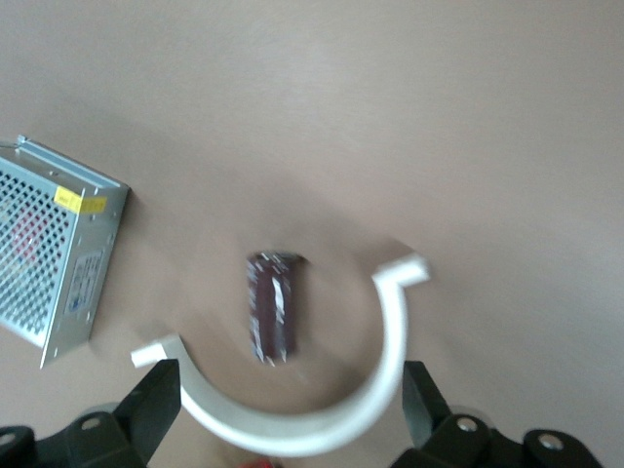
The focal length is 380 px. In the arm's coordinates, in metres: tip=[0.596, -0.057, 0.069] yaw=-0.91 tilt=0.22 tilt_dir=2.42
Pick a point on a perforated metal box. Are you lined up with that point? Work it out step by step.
Perforated metal box: at (58, 258)
Where the gripper would land: (324, 321)
Gap right in the picture ~ -0.161 m
Gap up in the picture ~ 0.043 m
Picture right, in the arm's axes = (cos(yaw), sin(yaw)) = (cos(-0.91), sin(-0.91)) = (0.614, -0.790)
Picture up, in the arm's axes = (-sin(yaw), cos(yaw)) = (0.790, 0.614)
Move = gap right * picture right + gap up * picture up = -0.161 * (0.614, -0.790) + 0.043 * (0.790, 0.614) = (-0.065, 0.154) m
Goal = tip + move = (0.596, -0.057) + (-0.065, 0.154) = (0.531, 0.097) m
Distance to move = sqrt((-0.065)**2 + 0.154**2) = 0.167 m
Lined up (within 0.02 m)? 0.167 >= 0.02, so no
